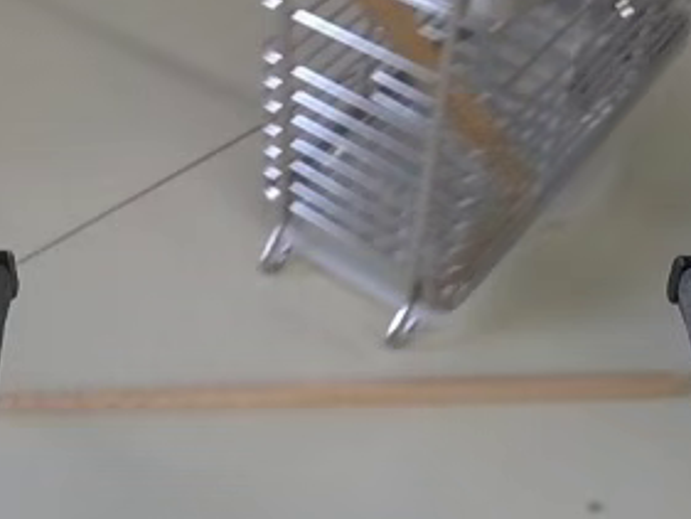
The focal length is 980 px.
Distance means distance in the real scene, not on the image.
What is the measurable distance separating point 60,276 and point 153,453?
0.082 m

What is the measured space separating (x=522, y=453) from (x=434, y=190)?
86 millimetres

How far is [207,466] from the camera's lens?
0.981 feet

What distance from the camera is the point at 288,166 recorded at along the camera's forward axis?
324 millimetres

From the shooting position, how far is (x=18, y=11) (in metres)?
0.449

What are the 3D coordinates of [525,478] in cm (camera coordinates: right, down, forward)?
(5.3, 6.5, 30.1)

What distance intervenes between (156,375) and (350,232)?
0.082 m

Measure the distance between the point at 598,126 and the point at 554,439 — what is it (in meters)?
0.128

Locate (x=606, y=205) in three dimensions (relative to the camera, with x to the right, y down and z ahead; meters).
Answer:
(0.097, -0.021, 0.376)

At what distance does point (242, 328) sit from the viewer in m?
0.334

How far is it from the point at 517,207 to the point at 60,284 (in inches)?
6.39

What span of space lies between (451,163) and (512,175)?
4.1cm

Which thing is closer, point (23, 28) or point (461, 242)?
point (461, 242)

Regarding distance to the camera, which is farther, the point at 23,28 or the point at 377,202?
the point at 23,28

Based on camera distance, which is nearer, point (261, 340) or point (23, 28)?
point (261, 340)

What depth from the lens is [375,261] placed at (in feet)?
1.107

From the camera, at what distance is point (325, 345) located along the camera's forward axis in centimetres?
33.1

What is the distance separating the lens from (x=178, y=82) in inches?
16.30

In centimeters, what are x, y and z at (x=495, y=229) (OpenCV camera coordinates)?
(4.9, -1.0, 33.2)

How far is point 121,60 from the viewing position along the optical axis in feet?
1.391

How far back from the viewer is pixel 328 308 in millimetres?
341
